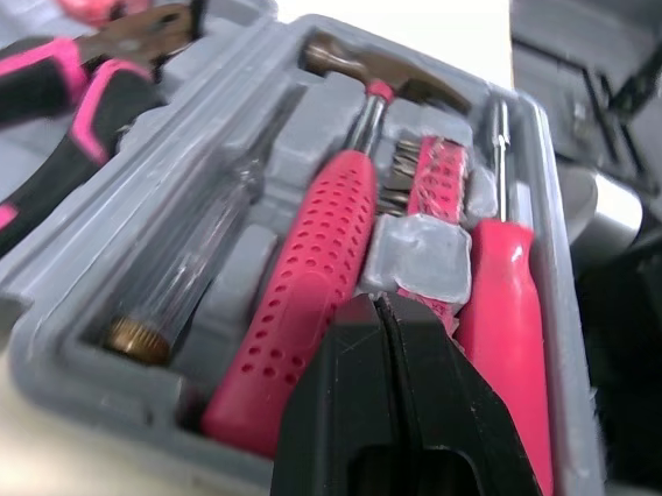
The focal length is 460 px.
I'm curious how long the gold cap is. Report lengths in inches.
0.5
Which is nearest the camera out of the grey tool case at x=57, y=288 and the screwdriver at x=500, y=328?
grey tool case
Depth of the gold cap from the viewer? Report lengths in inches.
3.6
